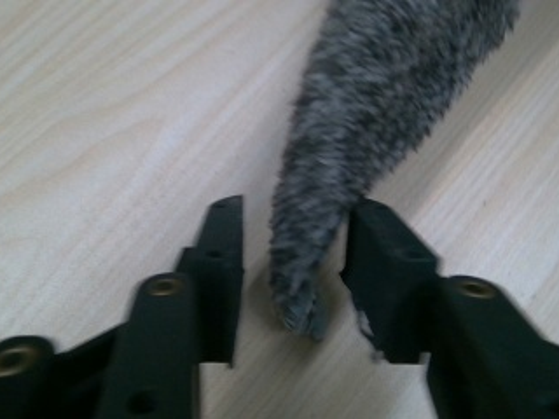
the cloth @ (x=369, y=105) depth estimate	92 mm.
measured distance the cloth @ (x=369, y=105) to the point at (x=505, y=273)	73 mm.
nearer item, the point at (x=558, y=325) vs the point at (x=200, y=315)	The point at (x=200, y=315).
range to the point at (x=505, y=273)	121 mm.
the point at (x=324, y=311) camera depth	117 mm.
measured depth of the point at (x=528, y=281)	121 mm.
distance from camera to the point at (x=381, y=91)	99 mm.
